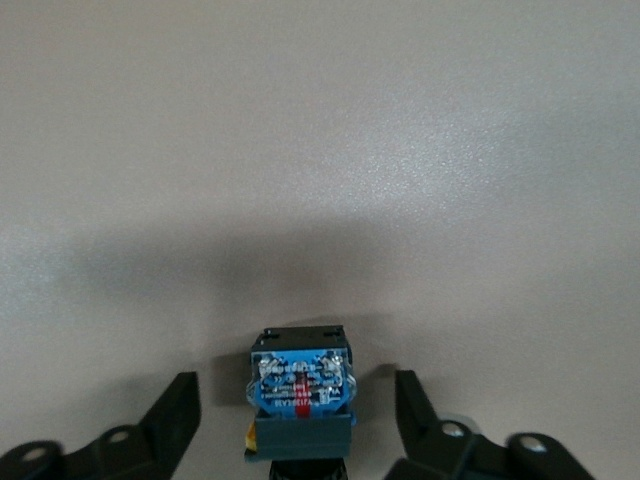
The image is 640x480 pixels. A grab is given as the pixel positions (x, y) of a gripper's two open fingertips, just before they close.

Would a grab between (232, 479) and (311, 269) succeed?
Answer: Yes

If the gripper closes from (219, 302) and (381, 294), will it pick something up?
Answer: No

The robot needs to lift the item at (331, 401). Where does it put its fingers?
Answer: [[224, 384], [383, 379]]

